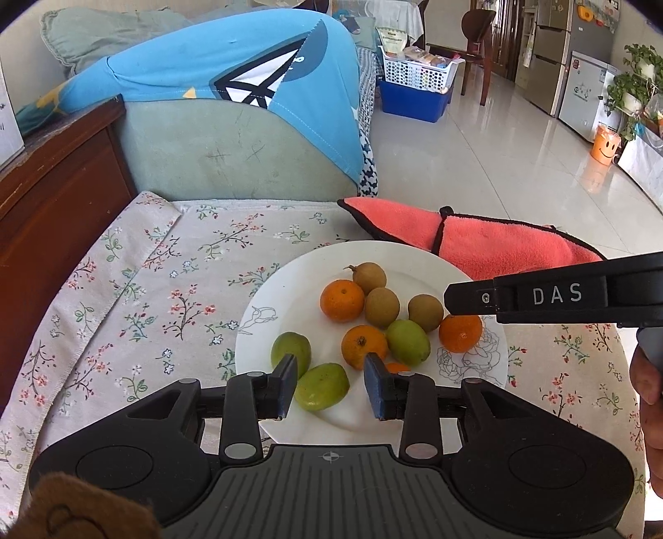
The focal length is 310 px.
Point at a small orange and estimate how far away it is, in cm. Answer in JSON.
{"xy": [342, 300], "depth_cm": 22.8}
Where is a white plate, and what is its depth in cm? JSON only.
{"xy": [286, 304], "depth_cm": 25.0}
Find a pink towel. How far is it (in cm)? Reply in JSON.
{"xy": [487, 248], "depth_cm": 26.5}
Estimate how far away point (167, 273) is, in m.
0.295
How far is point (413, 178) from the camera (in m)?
1.059
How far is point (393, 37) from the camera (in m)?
1.179
